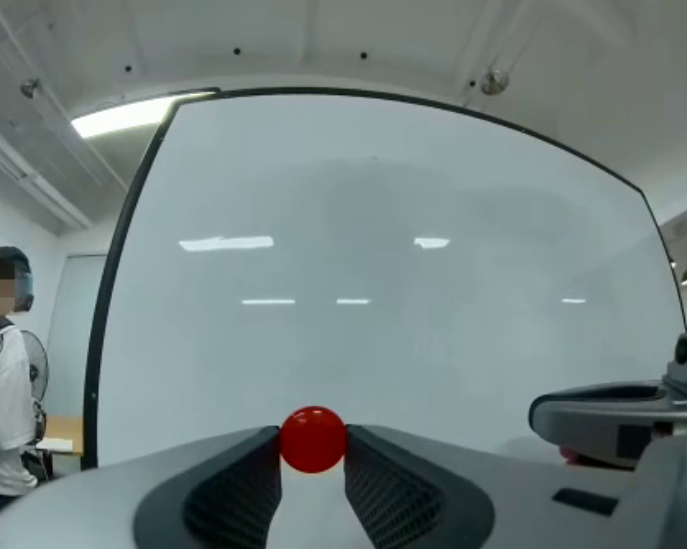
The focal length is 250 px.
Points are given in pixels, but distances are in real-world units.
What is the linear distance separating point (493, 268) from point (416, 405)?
16.9cm

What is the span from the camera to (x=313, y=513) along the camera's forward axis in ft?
0.478

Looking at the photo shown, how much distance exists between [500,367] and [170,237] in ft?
1.179

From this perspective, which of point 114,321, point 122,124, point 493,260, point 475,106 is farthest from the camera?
point 475,106

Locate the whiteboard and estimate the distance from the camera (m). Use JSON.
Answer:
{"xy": [372, 296], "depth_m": 0.225}

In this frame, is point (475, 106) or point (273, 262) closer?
point (273, 262)

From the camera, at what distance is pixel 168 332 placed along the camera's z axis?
18.9 centimetres

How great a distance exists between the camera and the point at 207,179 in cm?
25.8

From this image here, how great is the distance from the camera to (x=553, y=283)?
26.1 cm

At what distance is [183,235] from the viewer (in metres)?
0.227

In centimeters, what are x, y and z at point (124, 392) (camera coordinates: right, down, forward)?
(-20.1, 10.4, 16.2)

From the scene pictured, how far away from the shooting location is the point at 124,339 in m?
0.179

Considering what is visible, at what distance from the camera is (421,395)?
196 mm

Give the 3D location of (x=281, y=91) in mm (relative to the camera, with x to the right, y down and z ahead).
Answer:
(-91, -292, 344)

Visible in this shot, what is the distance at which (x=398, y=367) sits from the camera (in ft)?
0.666

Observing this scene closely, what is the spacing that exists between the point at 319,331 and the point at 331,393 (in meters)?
0.054

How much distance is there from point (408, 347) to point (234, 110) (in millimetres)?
387

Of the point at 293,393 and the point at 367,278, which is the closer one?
the point at 293,393

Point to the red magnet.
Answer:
[311, 438]
